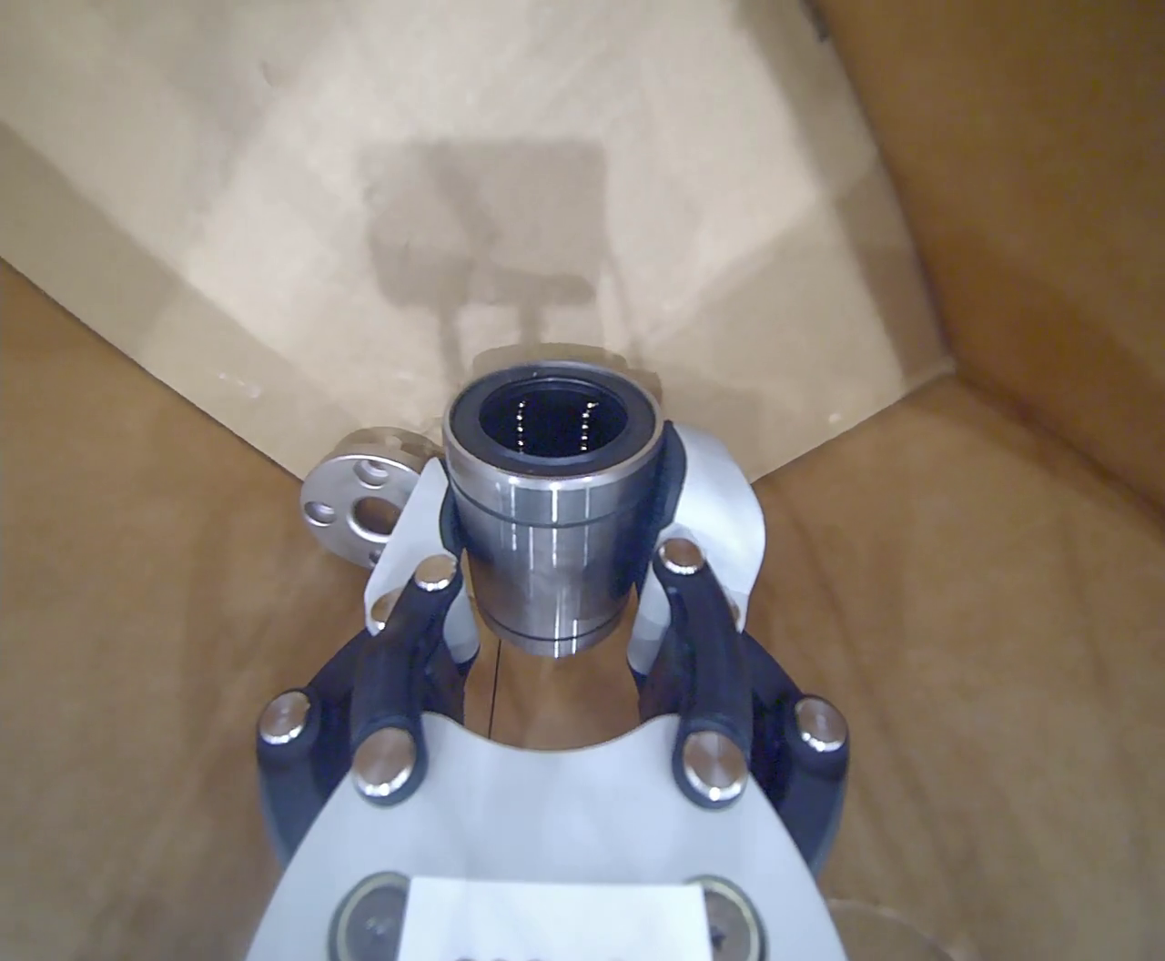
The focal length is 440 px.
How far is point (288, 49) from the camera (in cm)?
9.9
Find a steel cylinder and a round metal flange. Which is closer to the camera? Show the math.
Steel cylinder: pixel (551, 509), depth: about 9.0 cm
Round metal flange: pixel (351, 509), depth: about 15.5 cm
Depths: 9.0 < 15.5
Closer to the camera: steel cylinder
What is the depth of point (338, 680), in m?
0.076
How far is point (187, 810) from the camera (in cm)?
10.0
